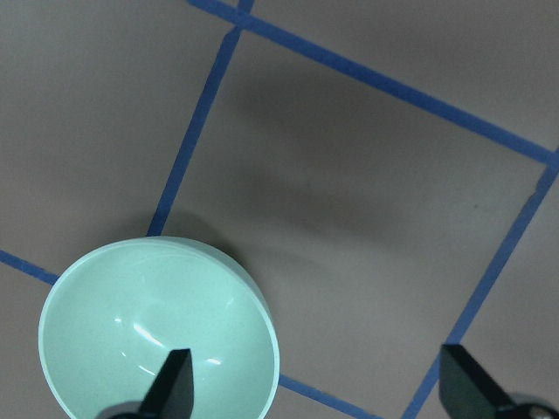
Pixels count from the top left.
> What advance is still needed to bring the fingertips level with the green bowl @ (158, 332)?
about 13.5 cm
> Is the green bowl @ (158, 332) to the gripper's left or to its right?
left
